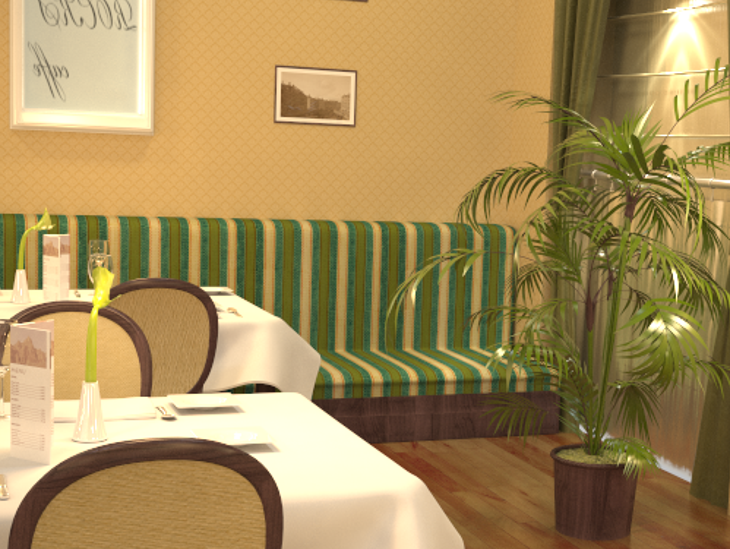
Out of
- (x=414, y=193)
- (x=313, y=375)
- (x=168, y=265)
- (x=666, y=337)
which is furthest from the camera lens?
(x=414, y=193)

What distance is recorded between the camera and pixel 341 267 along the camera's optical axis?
6804 mm

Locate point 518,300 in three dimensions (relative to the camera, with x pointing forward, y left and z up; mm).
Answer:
(7116, -847, -145)

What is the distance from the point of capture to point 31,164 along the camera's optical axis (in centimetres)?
648

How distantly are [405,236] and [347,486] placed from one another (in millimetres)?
4374

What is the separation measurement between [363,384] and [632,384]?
1555 millimetres

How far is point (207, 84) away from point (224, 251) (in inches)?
33.4

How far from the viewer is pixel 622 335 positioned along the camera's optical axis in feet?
20.8

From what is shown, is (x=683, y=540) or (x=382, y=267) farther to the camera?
(x=382, y=267)

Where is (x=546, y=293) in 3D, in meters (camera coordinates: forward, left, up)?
(6.85, -0.97, -0.10)

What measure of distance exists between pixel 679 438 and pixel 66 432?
139 inches

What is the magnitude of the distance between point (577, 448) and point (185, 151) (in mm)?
2730

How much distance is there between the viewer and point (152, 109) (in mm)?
6561

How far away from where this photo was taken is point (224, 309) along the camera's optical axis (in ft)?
17.2

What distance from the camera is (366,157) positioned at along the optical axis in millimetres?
6972

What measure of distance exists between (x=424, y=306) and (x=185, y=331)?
2577mm

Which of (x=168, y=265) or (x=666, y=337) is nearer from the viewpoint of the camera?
(x=666, y=337)

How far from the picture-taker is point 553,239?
483cm

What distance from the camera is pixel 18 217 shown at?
636 centimetres

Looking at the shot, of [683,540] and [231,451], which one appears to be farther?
[683,540]

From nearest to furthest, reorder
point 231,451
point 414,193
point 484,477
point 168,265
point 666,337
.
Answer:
point 231,451 < point 666,337 < point 484,477 < point 168,265 < point 414,193

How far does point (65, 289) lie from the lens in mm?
5250

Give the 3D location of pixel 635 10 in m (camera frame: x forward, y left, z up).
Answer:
(6.34, -1.34, 1.30)
